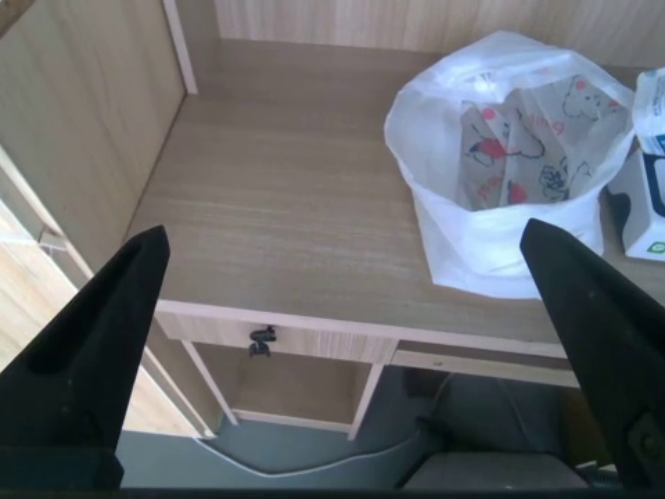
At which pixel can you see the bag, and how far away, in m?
(509, 153), 0.567 m

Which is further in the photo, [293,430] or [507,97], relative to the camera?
[293,430]

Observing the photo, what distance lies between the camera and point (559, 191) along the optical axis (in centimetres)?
51.1

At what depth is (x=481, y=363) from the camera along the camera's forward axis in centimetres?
53.3

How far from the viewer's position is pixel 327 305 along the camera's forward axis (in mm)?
444

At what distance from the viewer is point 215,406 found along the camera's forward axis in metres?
0.908

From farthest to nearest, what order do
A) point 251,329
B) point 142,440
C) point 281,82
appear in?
point 142,440 → point 281,82 → point 251,329

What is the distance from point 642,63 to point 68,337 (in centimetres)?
81.5

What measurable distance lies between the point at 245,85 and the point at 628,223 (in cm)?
48.6

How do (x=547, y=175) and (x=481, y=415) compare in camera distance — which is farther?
(x=481, y=415)

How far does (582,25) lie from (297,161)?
1.407ft

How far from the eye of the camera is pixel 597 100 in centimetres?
51.2

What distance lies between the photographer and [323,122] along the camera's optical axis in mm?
591

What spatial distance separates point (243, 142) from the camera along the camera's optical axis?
56.3 centimetres

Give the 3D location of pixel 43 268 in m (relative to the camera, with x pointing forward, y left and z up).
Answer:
(0.374, 0.247, -0.016)

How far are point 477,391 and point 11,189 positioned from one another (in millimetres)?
1028

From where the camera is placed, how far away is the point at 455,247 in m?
0.436

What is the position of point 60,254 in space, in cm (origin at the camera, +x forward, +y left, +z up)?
(36.9, 22.9, -0.4)
